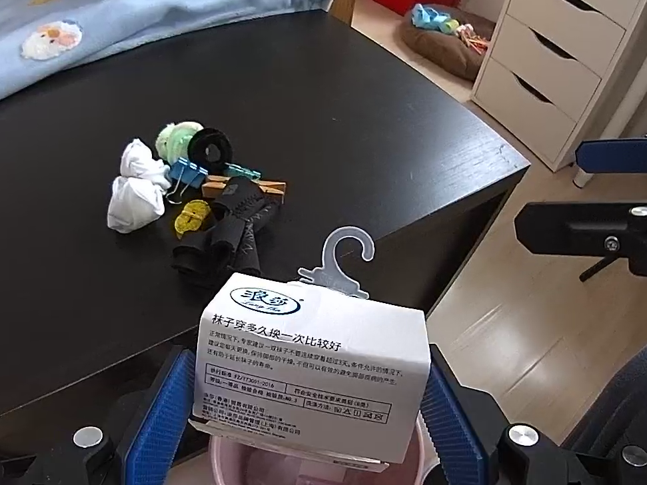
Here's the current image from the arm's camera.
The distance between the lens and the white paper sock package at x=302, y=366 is 0.105 m.
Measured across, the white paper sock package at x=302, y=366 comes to 0.063 m.
